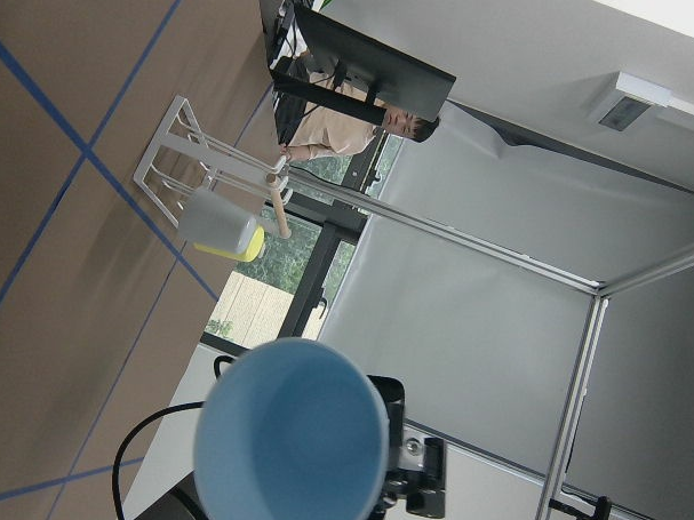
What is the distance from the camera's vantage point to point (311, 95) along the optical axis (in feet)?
3.95

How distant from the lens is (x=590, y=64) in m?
2.39

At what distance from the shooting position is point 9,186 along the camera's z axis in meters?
0.47

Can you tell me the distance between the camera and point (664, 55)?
2.18 metres

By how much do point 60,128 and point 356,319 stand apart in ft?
7.36

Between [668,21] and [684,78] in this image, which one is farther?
[684,78]

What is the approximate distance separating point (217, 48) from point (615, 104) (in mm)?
2213

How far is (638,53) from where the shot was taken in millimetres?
2231

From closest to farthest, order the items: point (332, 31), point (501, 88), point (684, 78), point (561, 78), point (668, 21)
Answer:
point (332, 31)
point (668, 21)
point (684, 78)
point (561, 78)
point (501, 88)

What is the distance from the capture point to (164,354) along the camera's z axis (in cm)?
107.9

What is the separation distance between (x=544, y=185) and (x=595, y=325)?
1786 mm

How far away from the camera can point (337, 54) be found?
1.07 m

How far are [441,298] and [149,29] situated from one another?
2298 millimetres

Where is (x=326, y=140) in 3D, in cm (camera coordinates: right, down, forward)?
(-9.9, -57.6, 254.8)

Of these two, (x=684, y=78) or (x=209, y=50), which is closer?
(x=209, y=50)

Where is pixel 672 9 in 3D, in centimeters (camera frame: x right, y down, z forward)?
(127.6, -98.1, 207.2)

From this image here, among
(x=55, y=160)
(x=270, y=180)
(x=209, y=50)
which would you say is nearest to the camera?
(x=55, y=160)

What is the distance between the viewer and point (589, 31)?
221.9 cm

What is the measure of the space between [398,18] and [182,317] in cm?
204.9

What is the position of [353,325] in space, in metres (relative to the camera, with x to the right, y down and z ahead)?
(0.035, 0.329, 2.684)

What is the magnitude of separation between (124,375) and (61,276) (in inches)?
13.94

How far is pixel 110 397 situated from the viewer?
2.918ft

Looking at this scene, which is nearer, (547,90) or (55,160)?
(55,160)
